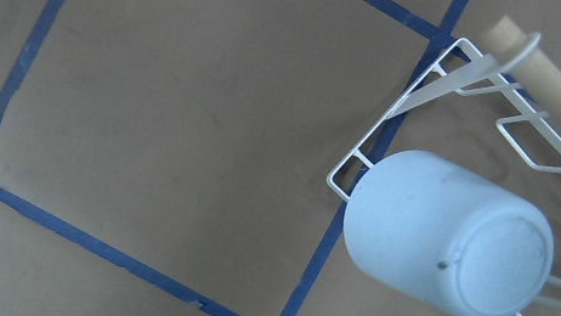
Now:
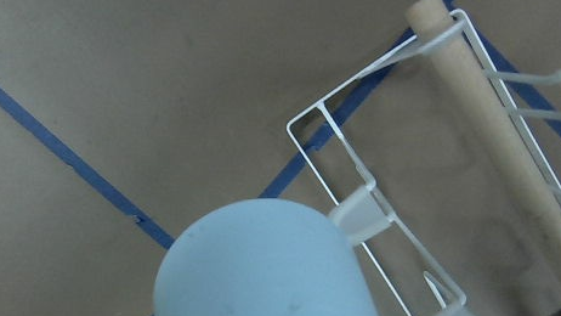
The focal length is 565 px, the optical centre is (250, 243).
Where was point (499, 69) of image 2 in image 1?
[509, 84]
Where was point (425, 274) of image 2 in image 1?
hidden
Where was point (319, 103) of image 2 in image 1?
[355, 150]
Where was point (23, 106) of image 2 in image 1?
[66, 220]
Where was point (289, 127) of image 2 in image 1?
[332, 178]
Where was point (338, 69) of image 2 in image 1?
[362, 117]
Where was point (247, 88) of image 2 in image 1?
[281, 153]
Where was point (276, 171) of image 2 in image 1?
[326, 225]
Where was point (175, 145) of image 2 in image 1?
[223, 222]
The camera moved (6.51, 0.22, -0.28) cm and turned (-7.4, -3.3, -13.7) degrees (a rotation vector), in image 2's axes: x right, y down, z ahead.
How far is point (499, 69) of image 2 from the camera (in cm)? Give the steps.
In image 1: (509, 84)
Lens distortion: small
Corrected for the turn = (509, 84) rotated by (7.4, 3.3, 13.7) degrees = (602, 72)
Disparity in x = 602 - 499 = 103 px
Pixels from centre = 602 - 250 = 352 px
Depth = (focal length * move right - pixels from centre * move ahead) / disparity = (565 * 6.51 - 352 * (-0.28)) / 103 = (3678.15 - (-98.56)) / 103 = 3776.71 / 103 = 36.7 cm
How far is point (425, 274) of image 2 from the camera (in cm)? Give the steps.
In image 1: hidden, so can't triangulate
Depth by eye: about 39.5 cm
